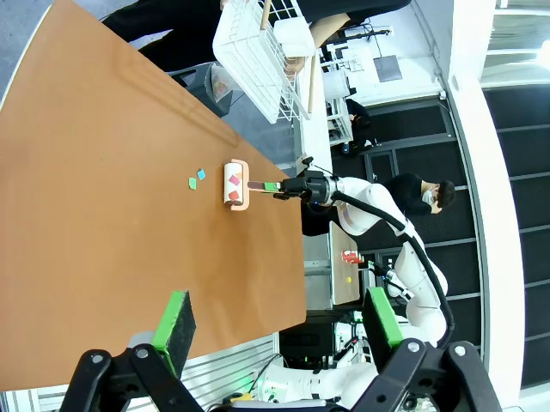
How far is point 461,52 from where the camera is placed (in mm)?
2559

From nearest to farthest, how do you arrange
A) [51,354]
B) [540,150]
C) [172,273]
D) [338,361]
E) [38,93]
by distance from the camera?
1. [51,354]
2. [38,93]
3. [172,273]
4. [338,361]
5. [540,150]

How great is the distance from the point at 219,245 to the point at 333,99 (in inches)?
100.33

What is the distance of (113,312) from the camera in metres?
0.415

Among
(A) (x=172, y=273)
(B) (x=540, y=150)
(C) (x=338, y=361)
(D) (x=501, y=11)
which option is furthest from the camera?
(B) (x=540, y=150)

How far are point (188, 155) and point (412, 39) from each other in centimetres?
382.6

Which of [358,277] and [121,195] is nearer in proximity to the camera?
[121,195]

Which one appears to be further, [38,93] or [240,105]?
[240,105]

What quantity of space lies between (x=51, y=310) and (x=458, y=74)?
3.877 metres

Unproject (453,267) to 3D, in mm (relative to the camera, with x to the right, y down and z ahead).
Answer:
(1831, 583, 2803)

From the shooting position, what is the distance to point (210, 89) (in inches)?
60.70

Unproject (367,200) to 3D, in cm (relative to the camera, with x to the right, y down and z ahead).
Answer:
(24.3, -2.7, 79.3)

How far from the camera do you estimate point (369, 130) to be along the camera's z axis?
3.410m

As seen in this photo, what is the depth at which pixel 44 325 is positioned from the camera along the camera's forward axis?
0.302m

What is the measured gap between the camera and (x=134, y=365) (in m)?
0.094

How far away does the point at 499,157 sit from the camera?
105.40 inches

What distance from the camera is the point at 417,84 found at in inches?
124.90

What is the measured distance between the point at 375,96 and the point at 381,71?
31.6 centimetres

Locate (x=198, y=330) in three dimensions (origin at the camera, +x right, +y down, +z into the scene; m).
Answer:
(-0.156, 0.248, 0.596)

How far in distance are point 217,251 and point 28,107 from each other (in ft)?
1.654

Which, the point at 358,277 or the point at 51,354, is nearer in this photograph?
the point at 51,354

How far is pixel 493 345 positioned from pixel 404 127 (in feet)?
8.417

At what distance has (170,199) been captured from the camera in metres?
0.583
